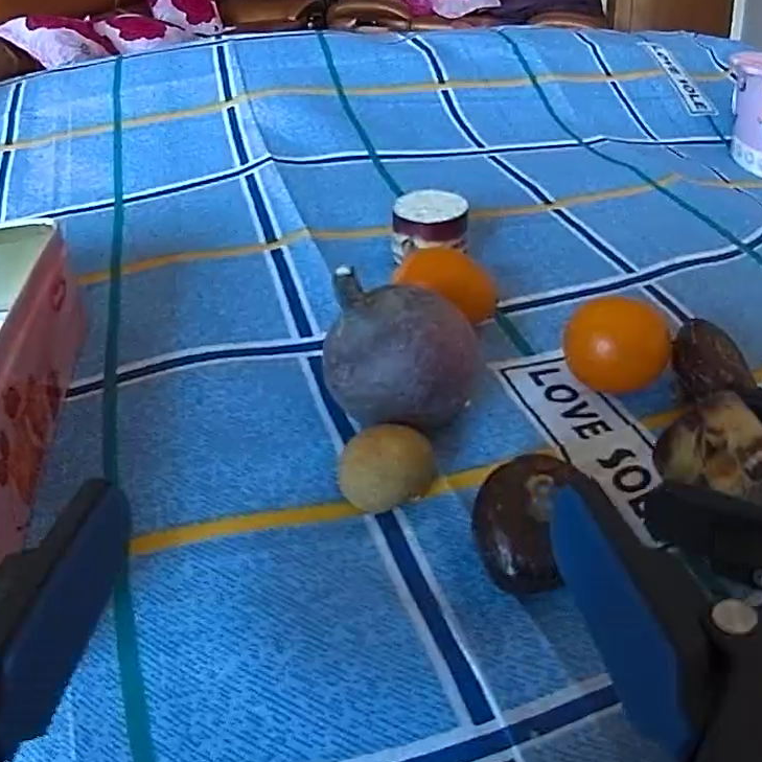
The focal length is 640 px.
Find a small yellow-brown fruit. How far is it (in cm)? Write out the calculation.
Pixel: (388, 463)
Edge pixels: (339, 482), (432, 451)
Apparent size = sqrt((432 - 339)**2 + (482 - 451)**2) = 98 px
Actual size ~ 2.7 cm
Depth = focal length * actual size / apparent size = 640 * 2.7 / 98 = 17.6 cm
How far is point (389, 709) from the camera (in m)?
0.13
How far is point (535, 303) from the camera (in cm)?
26.3
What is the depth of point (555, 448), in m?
0.19
